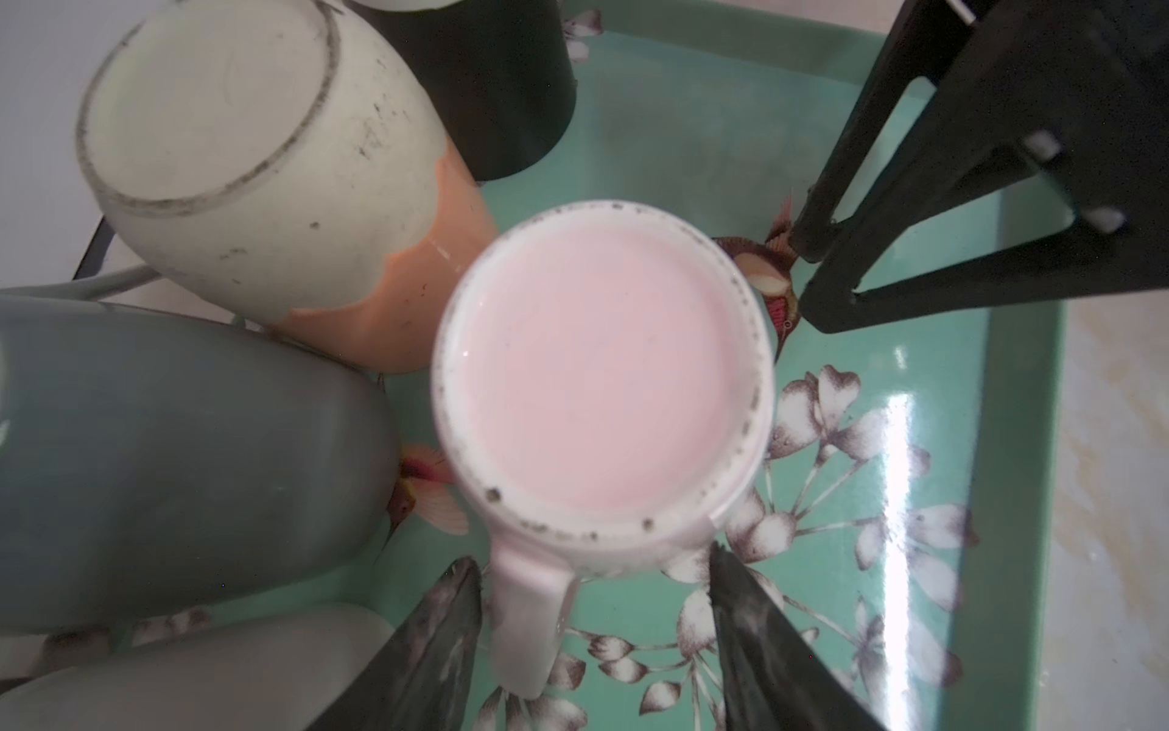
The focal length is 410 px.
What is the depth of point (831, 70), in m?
0.198
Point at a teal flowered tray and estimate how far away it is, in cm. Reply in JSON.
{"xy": [891, 531], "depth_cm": 14.6}
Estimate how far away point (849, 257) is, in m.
0.122
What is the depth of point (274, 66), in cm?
9.5
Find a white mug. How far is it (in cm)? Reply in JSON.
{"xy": [574, 242], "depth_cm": 8.0}
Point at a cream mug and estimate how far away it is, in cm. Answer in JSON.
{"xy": [270, 158], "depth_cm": 9.0}
